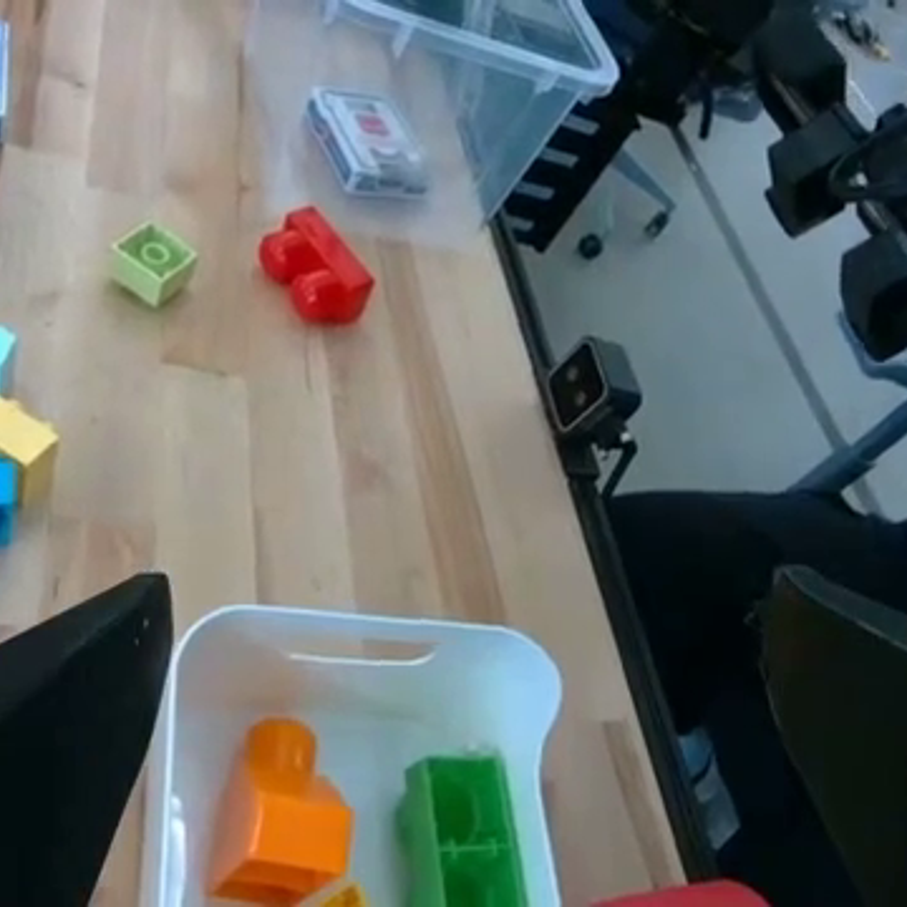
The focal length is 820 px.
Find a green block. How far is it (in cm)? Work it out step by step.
Position in the image: (462, 827)
Endpoints: (399, 840), (511, 827)
Size in pixels = √((511 − 399)² + (840 − 827)²) = 113 px
True size ≈ 4.2 cm
Depth = focal length × true size / size in pixels = 820 × 4.2 / 113 = 30.5 cm
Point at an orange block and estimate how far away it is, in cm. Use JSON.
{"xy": [275, 807], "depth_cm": 24.3}
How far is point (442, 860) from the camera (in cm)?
28.0
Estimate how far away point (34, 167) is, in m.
0.446
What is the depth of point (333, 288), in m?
0.448
